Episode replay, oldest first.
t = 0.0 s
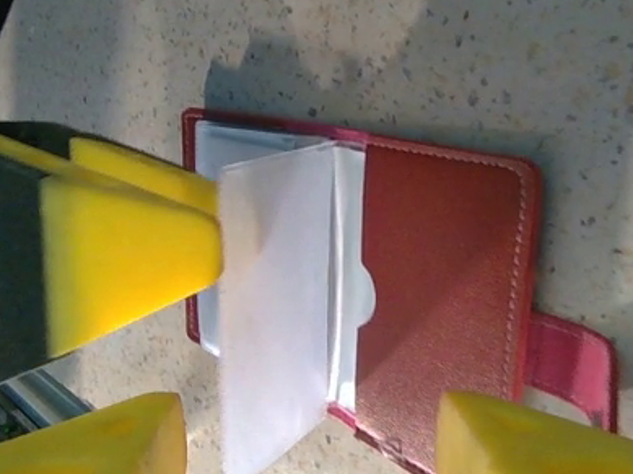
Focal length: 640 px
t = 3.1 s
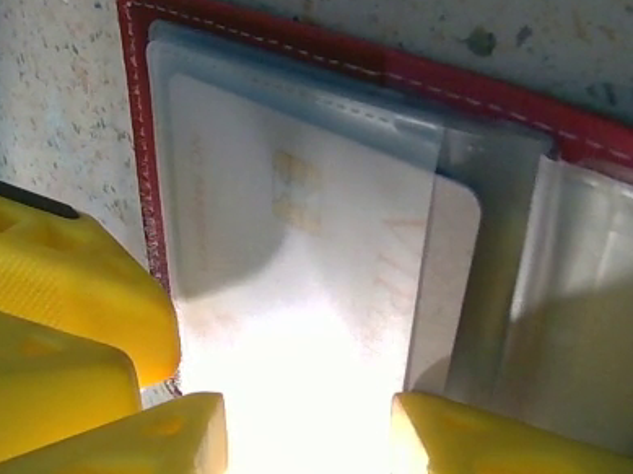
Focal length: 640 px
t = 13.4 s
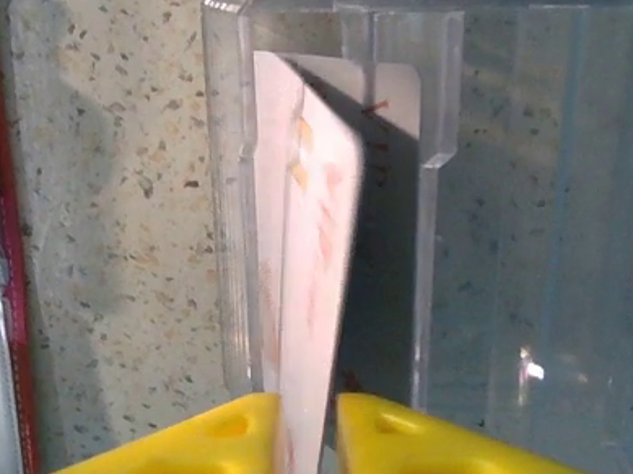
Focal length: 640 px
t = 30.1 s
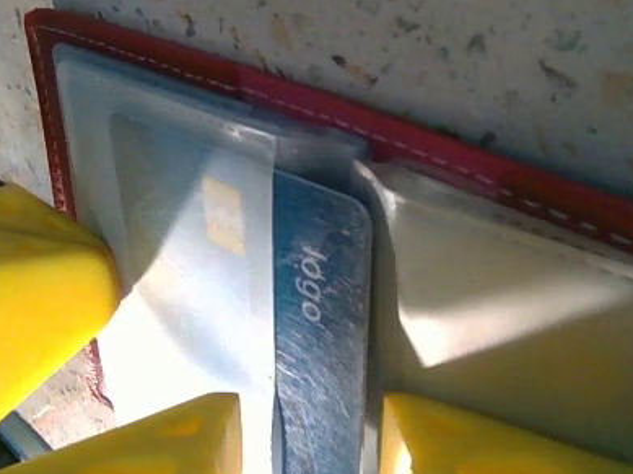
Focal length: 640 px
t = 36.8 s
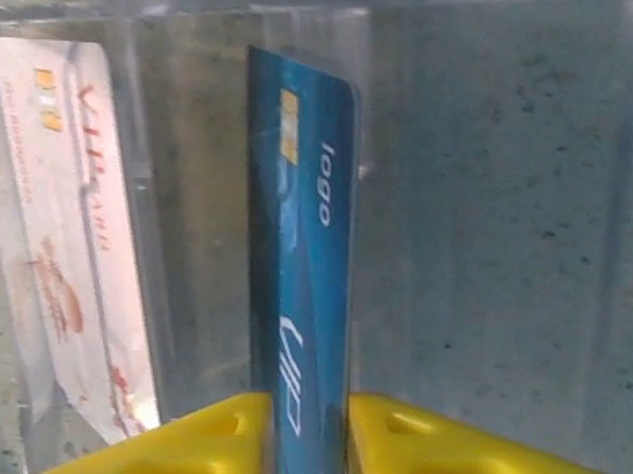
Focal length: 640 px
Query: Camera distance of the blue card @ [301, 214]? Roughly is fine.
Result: 4 inches
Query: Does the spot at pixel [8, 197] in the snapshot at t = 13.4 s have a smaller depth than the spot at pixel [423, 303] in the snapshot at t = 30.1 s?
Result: no
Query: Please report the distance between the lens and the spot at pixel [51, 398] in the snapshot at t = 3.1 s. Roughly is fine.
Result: 3 inches
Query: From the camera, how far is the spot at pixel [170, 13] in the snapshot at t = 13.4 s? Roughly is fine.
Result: 6 inches
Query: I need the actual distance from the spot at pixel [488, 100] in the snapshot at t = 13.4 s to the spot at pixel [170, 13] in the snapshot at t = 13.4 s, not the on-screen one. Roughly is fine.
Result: 3 inches
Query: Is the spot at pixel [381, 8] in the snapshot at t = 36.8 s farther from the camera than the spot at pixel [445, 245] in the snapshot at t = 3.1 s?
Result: yes
